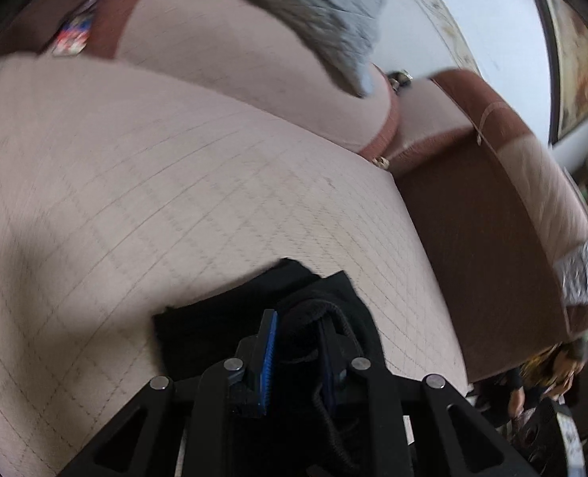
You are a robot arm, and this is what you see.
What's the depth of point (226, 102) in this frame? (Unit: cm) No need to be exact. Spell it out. thirty-six centimetres
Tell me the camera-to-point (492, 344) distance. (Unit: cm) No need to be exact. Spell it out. forty-four centimetres
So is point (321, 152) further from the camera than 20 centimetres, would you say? yes
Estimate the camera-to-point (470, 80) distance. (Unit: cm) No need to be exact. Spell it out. fifty-seven centimetres
